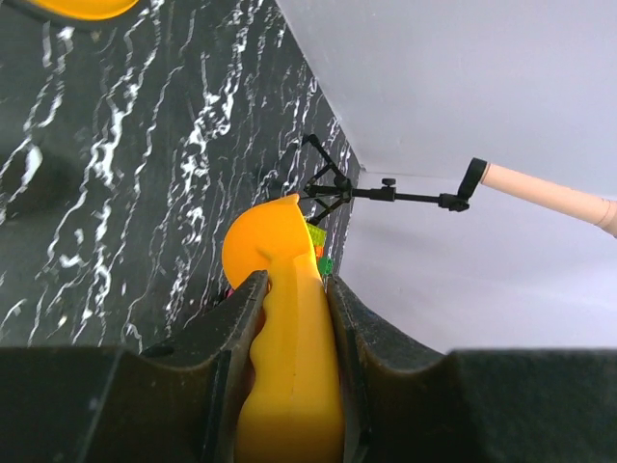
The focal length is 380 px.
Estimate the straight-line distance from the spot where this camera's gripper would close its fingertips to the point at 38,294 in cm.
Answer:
23.1

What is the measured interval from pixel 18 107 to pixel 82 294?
147mm

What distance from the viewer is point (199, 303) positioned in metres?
0.452

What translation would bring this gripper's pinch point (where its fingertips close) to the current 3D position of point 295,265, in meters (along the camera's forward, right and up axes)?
(0.002, -0.001, 0.006)

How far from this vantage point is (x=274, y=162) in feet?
1.872

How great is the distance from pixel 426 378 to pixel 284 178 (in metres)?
0.579

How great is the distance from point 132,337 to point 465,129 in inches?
26.66

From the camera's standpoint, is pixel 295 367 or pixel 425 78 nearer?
pixel 295 367

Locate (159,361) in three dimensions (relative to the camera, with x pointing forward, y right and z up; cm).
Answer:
(6.5, -2.5, -2.2)

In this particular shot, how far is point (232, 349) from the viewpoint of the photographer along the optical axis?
7.5 cm

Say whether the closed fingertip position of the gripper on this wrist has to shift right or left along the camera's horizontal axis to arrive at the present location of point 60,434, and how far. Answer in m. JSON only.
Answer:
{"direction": "left", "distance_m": 0.017}

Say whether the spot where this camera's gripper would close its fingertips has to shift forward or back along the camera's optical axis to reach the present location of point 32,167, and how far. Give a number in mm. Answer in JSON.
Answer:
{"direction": "forward", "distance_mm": 110}

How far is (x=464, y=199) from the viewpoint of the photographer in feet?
1.783

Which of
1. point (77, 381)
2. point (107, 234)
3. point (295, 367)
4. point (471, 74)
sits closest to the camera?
point (77, 381)

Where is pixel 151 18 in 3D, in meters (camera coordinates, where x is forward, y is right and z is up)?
(0.331, -0.133, 0.191)

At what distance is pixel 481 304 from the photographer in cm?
85.4

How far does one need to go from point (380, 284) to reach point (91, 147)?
758 millimetres

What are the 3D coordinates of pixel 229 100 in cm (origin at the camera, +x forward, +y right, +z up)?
(45.1, -8.6, 16.0)

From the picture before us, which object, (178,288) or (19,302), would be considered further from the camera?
(178,288)

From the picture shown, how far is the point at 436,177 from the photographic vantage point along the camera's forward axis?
3.174 feet

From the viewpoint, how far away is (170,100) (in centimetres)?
36.5

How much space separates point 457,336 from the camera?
85.2 centimetres

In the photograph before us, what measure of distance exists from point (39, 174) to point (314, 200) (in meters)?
0.455

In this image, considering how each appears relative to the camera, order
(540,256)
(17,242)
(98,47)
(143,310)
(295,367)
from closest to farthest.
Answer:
(295,367)
(17,242)
(98,47)
(143,310)
(540,256)

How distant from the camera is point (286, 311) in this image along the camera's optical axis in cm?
11.7

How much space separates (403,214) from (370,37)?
19.92 inches

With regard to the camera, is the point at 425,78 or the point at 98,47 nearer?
the point at 98,47
